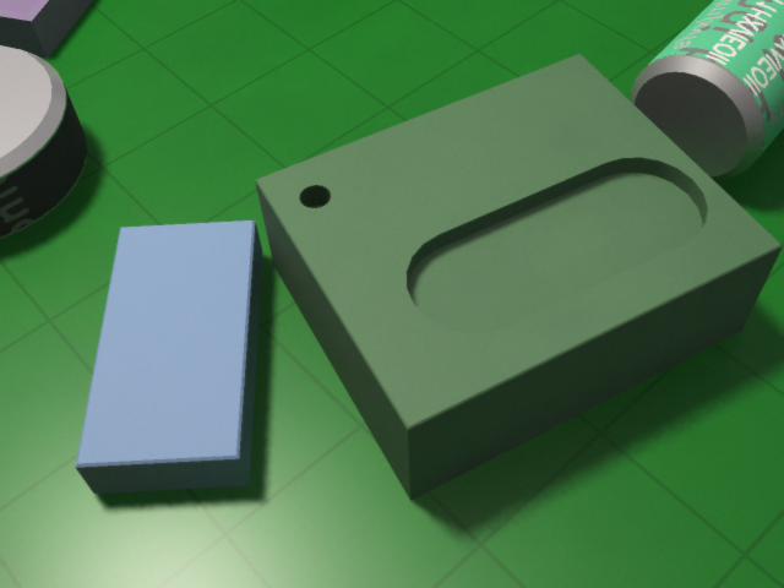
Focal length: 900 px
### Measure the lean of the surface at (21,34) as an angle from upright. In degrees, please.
approximately 0°

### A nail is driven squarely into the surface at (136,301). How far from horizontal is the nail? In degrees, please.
approximately 90°

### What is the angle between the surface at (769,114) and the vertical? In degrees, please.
approximately 26°

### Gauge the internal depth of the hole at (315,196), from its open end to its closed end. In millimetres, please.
approximately 10 mm

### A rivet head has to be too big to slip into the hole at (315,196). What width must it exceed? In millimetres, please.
approximately 10 mm

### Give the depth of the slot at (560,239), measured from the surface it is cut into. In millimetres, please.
approximately 7 mm

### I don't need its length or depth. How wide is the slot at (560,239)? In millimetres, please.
approximately 40 mm

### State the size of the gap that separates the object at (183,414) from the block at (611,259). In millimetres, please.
approximately 4 mm

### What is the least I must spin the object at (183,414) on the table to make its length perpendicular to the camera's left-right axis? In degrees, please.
approximately 0°

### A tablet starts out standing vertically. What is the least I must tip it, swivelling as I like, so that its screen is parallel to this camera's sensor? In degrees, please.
approximately 53°

